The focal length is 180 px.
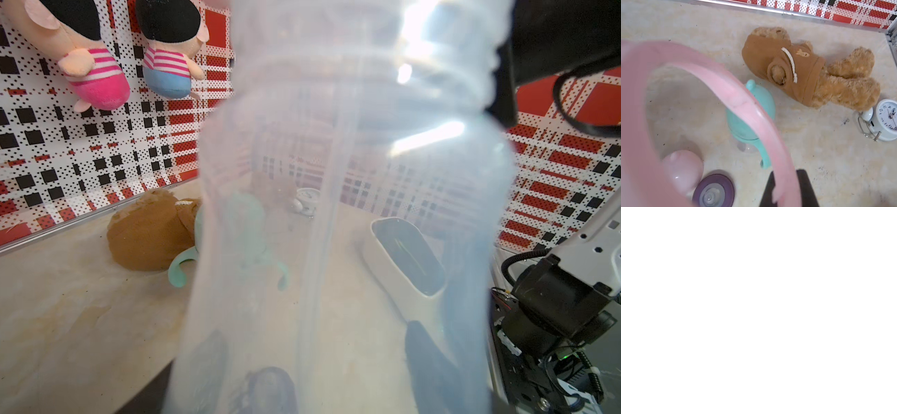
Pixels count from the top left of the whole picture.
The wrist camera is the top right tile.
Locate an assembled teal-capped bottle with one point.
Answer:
(739,124)

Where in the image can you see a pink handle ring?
[660,119]

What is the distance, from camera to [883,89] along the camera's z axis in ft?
1.523

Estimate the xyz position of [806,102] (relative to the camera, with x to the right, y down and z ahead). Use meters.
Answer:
(0.104, -0.003, 0.379)

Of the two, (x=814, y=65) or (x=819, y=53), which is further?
(x=819, y=53)

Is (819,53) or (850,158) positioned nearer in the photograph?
(850,158)

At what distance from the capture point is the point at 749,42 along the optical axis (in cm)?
41.0

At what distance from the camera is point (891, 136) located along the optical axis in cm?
37.6

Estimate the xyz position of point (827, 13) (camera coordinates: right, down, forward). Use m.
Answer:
(0.239, -0.291, 0.578)

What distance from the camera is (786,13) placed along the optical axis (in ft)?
1.868

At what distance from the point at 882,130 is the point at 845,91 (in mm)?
142

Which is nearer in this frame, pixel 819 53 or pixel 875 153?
pixel 875 153

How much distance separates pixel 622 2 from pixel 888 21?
0.818 m

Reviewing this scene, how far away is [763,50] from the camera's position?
384 mm

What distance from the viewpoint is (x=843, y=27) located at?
0.543 meters

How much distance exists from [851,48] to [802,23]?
171 mm

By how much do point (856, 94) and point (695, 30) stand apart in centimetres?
43.2

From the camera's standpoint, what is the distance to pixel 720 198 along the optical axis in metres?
0.333

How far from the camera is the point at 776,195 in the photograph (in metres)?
0.080
